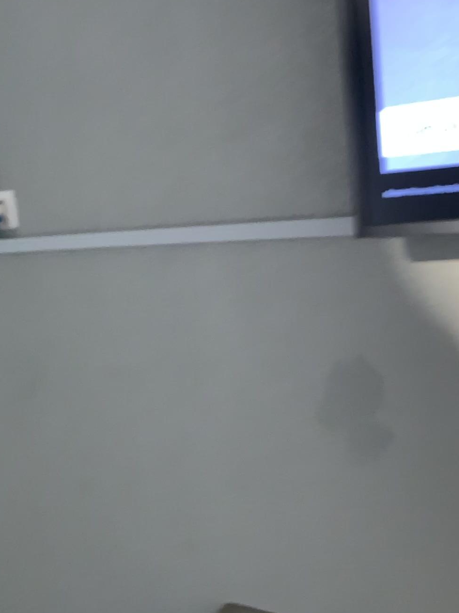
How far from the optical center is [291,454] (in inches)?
59.0

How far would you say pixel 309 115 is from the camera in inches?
52.4

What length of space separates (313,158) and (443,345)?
399 mm

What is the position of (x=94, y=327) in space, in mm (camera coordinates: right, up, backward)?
(-302, -47, -1732)

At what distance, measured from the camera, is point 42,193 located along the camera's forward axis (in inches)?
68.5

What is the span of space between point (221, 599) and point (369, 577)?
38cm

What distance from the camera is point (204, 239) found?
1.51m

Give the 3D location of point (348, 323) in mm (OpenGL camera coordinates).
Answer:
(217, -32, -1375)

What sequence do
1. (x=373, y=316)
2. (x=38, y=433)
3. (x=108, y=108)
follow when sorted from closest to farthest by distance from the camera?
1. (x=373, y=316)
2. (x=108, y=108)
3. (x=38, y=433)

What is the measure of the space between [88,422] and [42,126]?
684mm

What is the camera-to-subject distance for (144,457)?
5.68ft

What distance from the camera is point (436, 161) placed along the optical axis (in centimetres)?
114

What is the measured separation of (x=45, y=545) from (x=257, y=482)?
0.72m

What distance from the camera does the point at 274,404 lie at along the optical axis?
4.92 ft

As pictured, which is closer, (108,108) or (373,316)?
(373,316)

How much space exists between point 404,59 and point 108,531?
1.28 metres

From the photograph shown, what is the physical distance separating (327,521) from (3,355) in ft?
3.03

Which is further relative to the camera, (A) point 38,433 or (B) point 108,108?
(A) point 38,433

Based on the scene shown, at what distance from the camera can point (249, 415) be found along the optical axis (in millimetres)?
1539

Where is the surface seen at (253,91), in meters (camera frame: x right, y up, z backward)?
(0.04, 0.39, -1.39)

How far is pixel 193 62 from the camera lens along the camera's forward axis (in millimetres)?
1443

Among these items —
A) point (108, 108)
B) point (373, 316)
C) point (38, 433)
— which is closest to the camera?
point (373, 316)
